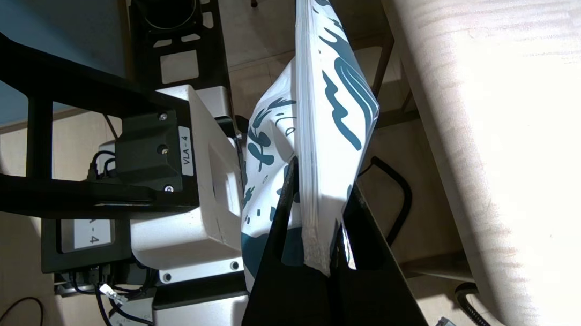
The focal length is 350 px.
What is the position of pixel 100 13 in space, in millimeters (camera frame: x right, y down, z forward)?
(-580, -456, 1051)

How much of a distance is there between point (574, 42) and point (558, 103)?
0.219 ft

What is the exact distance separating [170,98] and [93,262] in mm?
309

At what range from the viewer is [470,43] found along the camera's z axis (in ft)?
1.104

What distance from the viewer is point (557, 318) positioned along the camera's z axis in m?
0.263

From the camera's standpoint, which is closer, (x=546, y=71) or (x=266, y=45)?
(x=546, y=71)

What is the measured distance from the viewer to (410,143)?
1035mm

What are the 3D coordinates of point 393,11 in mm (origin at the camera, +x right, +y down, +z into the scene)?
(114, -168, 385)

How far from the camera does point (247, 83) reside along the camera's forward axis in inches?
48.90

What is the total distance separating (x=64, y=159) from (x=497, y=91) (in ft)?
4.292

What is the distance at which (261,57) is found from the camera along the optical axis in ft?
4.151

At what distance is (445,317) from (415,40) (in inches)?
31.28

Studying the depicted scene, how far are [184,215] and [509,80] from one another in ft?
1.033

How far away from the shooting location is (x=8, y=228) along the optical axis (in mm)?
1134

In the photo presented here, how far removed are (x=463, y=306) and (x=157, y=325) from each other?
2.555 feet

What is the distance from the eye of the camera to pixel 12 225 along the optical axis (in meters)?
1.137

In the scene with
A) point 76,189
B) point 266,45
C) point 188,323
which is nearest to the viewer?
point 76,189

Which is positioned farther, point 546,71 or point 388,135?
point 388,135

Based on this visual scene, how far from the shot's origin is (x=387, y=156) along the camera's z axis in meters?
1.030

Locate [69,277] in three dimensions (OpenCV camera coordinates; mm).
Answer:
(-314, 162, 480)

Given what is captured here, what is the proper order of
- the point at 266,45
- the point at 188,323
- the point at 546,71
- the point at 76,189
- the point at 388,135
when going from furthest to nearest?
the point at 266,45 → the point at 388,135 → the point at 188,323 → the point at 546,71 → the point at 76,189

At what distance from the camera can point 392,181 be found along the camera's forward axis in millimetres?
1001

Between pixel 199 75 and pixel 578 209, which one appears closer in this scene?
pixel 578 209
